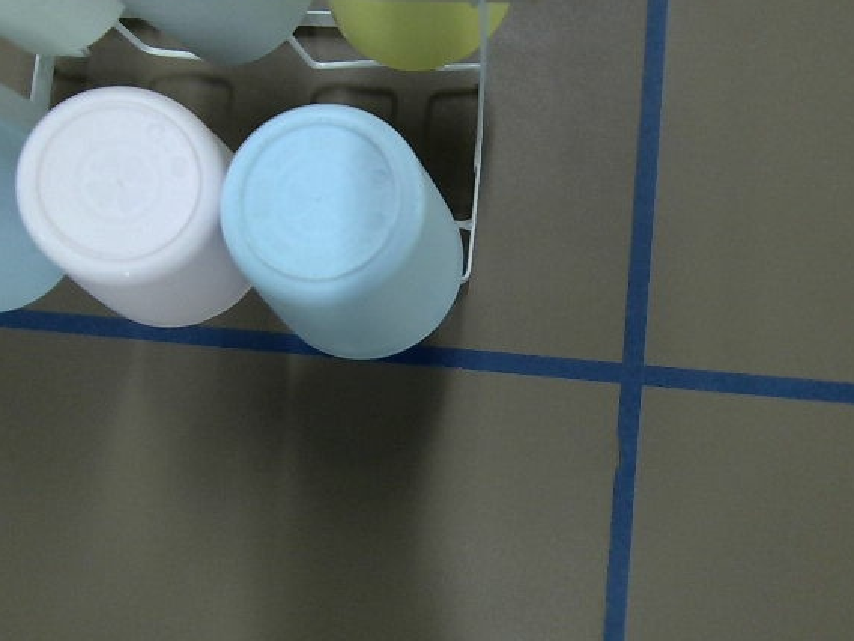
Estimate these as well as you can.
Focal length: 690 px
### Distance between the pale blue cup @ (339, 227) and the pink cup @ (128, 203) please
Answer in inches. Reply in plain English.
Straight-line distance, the pale blue cup @ (339, 227) to the pink cup @ (128, 203): 2.3 inches.

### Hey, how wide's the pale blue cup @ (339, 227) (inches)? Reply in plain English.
A gripper closing on the pale blue cup @ (339, 227) needs an opening of about 2.2 inches.

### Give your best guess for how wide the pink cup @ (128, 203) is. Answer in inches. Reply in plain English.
Width-wise, the pink cup @ (128, 203) comes in at 2.1 inches.

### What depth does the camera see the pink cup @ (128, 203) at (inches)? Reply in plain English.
The pink cup @ (128, 203) sits 7.6 inches from the camera.

